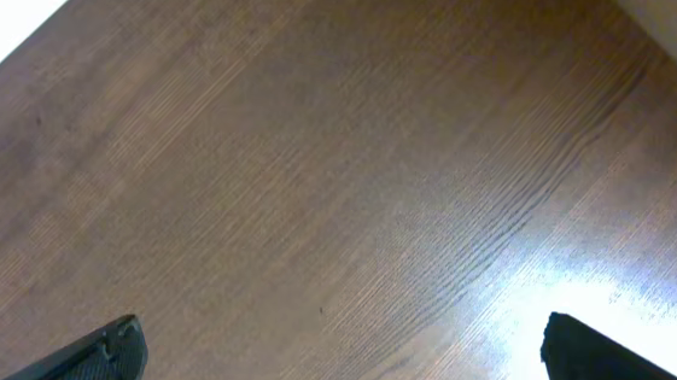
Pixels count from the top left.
distance from camera to the spot at x=518, y=28 (cm) ... 36.1
sensor-to-spot at x=69, y=240 distance (cm) ... 31.7
d(the spot at x=69, y=240, the spot at x=3, y=111) (cm) ... 12.1
